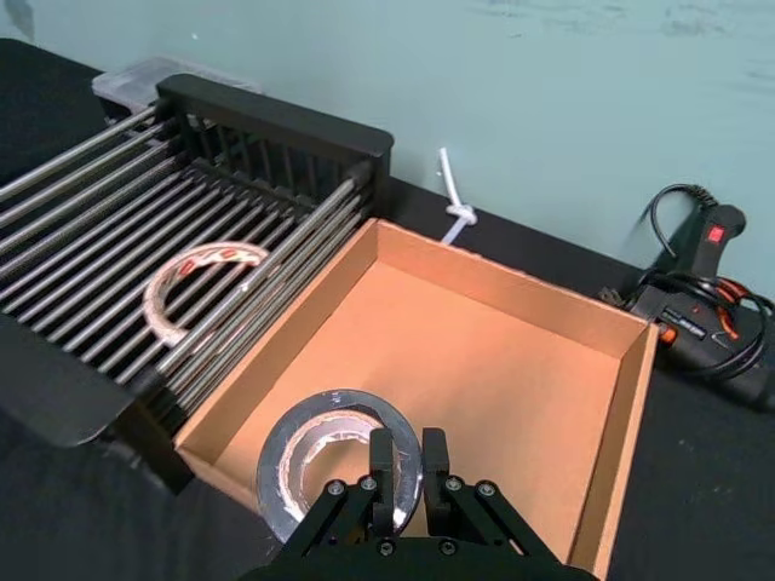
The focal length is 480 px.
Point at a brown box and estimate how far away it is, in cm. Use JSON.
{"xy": [530, 372], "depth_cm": 30.4}
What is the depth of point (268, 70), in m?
0.460
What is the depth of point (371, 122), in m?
0.432
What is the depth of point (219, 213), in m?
0.400
